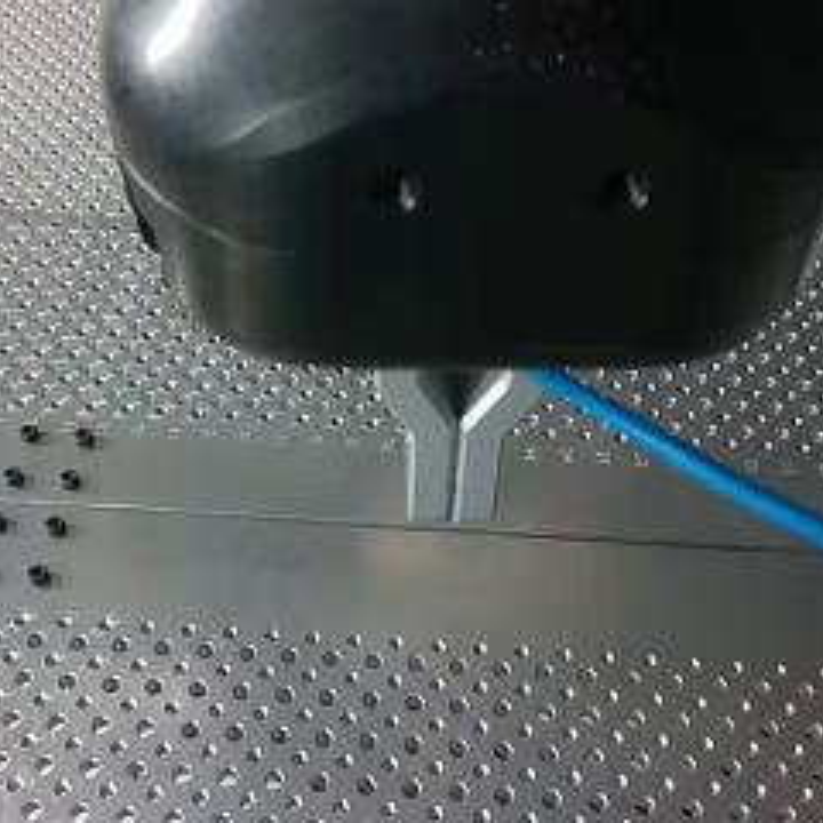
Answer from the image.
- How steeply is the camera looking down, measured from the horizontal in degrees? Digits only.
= 48
